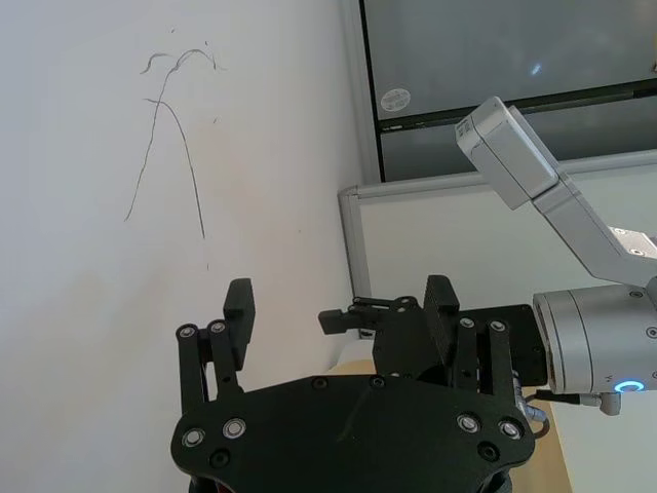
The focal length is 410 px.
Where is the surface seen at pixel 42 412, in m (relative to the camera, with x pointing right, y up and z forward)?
(-0.129, -0.075, 0.182)

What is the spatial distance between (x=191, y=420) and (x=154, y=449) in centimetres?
17.9

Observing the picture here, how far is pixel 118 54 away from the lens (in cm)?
22.4

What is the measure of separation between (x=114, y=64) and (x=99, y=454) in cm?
21.2

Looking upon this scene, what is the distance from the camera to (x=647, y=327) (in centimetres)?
20.1

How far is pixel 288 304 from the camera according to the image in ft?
1.646

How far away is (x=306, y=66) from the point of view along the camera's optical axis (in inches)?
24.72

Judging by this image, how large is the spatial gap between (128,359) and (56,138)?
0.417 feet

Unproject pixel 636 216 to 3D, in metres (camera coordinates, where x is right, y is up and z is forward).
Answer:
(0.564, 0.058, 0.729)

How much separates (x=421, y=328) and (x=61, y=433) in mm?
192

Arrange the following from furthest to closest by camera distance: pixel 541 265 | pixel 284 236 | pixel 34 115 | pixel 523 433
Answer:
pixel 541 265 → pixel 284 236 → pixel 34 115 → pixel 523 433

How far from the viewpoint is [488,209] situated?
2.517ft

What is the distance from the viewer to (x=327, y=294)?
691mm

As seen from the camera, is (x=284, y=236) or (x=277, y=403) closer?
(x=277, y=403)

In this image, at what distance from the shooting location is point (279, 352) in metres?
0.470

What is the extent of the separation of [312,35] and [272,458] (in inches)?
27.53

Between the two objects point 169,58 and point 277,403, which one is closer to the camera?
point 277,403

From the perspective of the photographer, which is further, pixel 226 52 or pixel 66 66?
pixel 226 52

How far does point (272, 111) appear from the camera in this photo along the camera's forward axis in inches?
18.50

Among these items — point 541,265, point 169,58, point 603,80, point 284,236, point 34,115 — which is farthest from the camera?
point 603,80

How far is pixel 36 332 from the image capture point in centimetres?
17.9

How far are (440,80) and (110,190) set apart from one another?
45.97 inches

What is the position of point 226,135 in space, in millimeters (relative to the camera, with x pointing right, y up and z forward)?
(-89, 99, 355)
